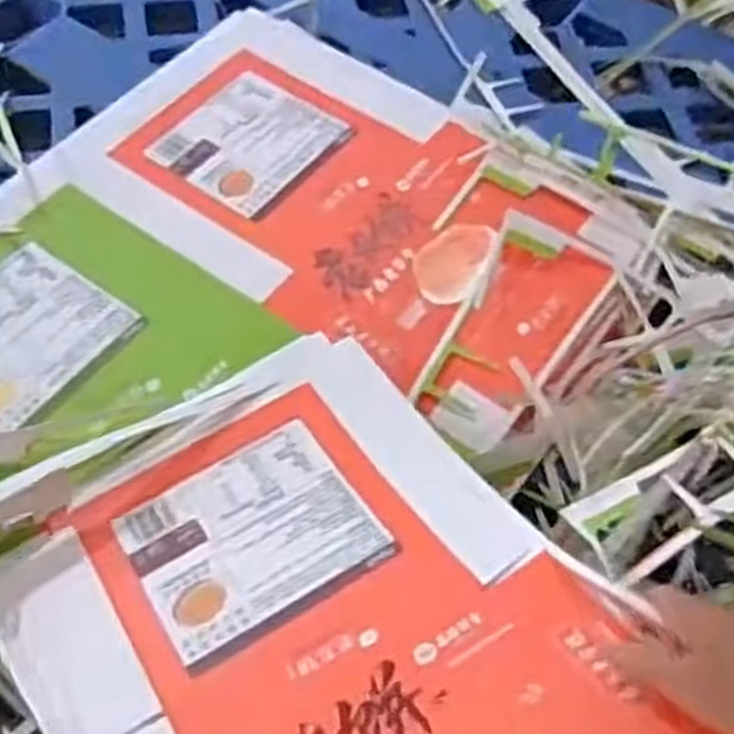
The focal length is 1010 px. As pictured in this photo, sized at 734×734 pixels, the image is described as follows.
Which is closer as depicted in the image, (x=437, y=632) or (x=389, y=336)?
(x=437, y=632)

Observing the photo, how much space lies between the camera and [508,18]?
3.860ft

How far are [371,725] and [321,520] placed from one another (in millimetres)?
165

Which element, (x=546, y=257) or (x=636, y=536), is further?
(x=546, y=257)

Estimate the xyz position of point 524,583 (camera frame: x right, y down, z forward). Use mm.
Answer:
(100, 136, 659)

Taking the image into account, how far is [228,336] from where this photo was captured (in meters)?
0.855

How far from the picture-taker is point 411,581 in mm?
679

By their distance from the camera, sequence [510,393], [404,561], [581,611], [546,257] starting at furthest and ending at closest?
[546,257], [510,393], [404,561], [581,611]

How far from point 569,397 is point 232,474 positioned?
291mm

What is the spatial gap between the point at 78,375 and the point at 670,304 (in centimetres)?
52.5

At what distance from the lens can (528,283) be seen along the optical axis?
913mm

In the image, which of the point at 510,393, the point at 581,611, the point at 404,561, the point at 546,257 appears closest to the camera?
the point at 581,611

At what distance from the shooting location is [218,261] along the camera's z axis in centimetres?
89.3

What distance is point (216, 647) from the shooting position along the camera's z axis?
66.8cm

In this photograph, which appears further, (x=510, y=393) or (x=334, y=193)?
(x=334, y=193)

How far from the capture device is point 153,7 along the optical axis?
1155mm

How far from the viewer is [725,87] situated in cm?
112.1

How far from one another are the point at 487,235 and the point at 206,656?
0.461 meters

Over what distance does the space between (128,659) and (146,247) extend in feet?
1.237

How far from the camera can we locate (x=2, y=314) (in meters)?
0.866

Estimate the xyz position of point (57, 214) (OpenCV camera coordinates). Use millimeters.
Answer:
(-286, -142, 924)

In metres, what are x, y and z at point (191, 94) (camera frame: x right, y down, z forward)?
(-0.182, -0.283, 1.026)

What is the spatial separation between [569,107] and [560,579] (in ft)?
2.062
